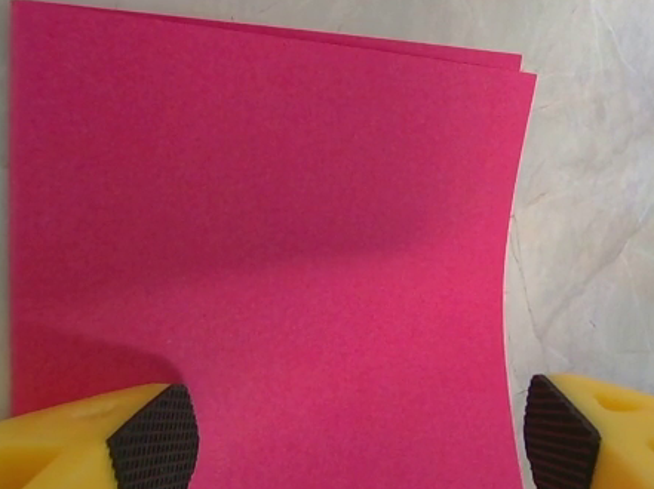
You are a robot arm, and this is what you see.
Q1. For alignment with the paper @ x=260, y=218, would you move the gripper left or right?
1: left 2: right
A1. 1

Q2. image from the wrist: is it up or down to get on the paper @ x=260, y=218
1: up 2: down
A2. 1

Q3. Tell me how much farther the gripper must advance to line up with the paper @ x=260, y=218. Measure in centimetres.
A3. 1.0 centimetres

